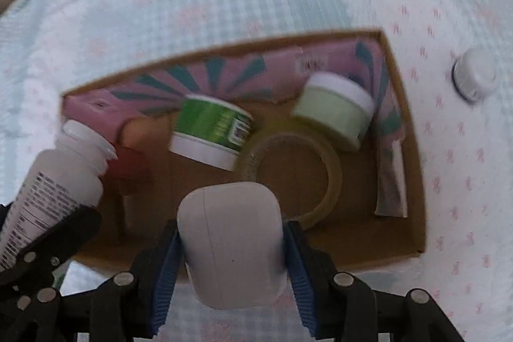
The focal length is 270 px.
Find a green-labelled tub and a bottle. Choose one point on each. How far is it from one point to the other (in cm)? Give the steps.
Green-labelled tub: pixel (211, 132), depth ≈ 21.7 cm
Bottle: pixel (56, 195), depth ≈ 11.9 cm
Gap across the image ≈ 8.6 cm
Depth gap = 21.7 − 11.9 = 9.8 cm
Total distance = √(gap across the image² + depth gap²) = √(8.6² + 9.8²) = 13.0 cm
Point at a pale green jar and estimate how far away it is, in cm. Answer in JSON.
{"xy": [335, 110], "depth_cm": 18.8}
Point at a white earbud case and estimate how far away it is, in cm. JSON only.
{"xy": [233, 247], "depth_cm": 10.0}
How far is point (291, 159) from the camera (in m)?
0.248
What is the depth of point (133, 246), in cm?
25.6
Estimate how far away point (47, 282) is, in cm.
9.9
